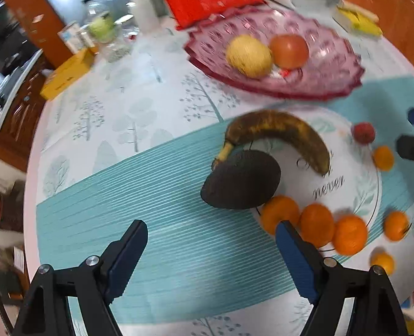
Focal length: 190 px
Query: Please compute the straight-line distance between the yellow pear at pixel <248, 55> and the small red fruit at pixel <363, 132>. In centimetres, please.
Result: 19
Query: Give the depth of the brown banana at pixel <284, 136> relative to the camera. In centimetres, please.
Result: 21
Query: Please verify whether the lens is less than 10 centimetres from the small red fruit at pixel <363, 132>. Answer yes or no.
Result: No
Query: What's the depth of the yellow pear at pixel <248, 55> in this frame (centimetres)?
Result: 22
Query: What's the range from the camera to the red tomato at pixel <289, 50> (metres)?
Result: 0.23
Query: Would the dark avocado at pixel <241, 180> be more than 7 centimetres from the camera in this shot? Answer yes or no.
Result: Yes
